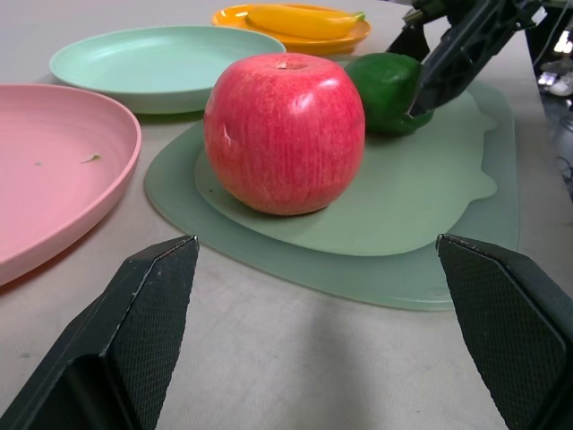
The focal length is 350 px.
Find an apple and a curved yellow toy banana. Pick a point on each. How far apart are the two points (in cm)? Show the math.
Apple: at (285, 123), depth ≈ 14.0 cm
Curved yellow toy banana: at (279, 18), depth ≈ 43.9 cm
Difference in the image plane ≈ 21.3 cm
Depth difference = 43.9 − 14.0 = 29.9 cm
Total distance = √(difference in the image plane² + depth difference²) = √(21.3² + 29.9²) = 36.7 cm
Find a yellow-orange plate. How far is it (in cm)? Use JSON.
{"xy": [231, 17], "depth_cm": 45.5}
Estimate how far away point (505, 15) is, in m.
0.183
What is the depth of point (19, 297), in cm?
14.0
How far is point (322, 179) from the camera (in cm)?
15.5
